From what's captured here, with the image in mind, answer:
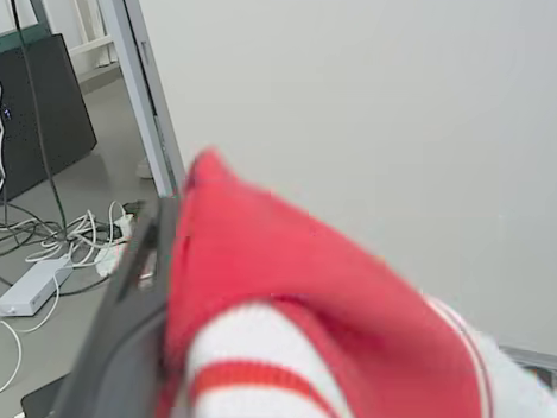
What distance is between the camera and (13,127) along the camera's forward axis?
1880mm

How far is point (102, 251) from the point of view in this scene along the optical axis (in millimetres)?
1356

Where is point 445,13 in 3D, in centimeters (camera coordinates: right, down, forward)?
(16.7, -19.9, 61.4)

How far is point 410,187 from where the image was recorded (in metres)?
0.73

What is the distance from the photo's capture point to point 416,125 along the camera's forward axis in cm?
68.8

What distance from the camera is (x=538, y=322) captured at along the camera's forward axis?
73.5 centimetres

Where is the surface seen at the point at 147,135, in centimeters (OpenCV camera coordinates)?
(-24.8, -13.6, 106.7)

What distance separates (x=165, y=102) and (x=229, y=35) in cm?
16.8

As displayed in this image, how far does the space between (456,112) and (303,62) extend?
187 mm

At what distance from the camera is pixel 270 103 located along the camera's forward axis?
77.0 cm

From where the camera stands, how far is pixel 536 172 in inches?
25.64

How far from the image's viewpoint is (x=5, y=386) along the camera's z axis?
98.6cm

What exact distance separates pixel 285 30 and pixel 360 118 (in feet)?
0.46

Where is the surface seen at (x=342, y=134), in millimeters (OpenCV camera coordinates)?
(76, -92, 740)

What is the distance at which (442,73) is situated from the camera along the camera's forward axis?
2.118ft

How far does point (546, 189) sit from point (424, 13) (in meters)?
0.23
